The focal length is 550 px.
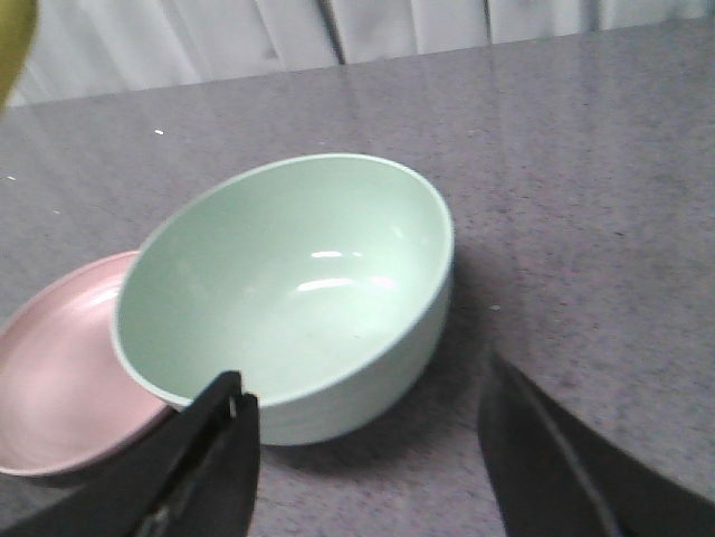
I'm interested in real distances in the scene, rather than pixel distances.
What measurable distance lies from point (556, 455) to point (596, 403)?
25.6 cm

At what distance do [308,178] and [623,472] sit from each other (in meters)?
0.334

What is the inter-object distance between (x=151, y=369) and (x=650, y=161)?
1.314ft

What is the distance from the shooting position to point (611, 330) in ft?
1.104

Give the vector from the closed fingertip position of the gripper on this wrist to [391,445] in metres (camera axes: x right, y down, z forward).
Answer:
(0.018, 0.076, 0.199)

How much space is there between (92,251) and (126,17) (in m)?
0.407

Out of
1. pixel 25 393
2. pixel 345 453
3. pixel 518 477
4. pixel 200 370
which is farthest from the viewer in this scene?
pixel 25 393

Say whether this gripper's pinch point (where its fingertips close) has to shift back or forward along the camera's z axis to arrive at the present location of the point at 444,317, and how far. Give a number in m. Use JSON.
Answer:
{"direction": "forward", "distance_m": 0.182}

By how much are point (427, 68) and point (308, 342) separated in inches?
17.04

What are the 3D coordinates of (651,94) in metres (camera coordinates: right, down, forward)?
(0.277, -0.149, 0.515)

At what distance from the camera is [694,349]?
1.030 ft

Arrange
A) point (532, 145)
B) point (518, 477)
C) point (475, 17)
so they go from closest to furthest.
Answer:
point (518, 477)
point (532, 145)
point (475, 17)

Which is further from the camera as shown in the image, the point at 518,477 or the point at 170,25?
the point at 170,25

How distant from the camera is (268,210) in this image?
39.8 centimetres

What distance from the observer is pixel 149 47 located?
0.809 meters

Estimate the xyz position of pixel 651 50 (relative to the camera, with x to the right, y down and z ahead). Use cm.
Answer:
(30.9, -21.2, 57.5)

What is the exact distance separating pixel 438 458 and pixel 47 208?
0.557 m

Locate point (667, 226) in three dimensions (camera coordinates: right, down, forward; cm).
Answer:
(21.9, -2.0, 38.9)

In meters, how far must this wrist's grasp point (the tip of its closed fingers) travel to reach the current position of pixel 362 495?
0.206

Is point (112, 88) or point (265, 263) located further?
point (112, 88)

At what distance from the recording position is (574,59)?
60.1 centimetres

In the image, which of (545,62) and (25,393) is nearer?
(25,393)

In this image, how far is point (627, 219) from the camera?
1.321ft

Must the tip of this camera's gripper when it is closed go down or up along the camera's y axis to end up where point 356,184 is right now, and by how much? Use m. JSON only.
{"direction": "up", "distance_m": 0.081}

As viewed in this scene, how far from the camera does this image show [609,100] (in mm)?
526

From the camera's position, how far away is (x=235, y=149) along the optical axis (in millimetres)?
642

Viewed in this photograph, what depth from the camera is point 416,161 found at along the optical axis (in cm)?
53.0
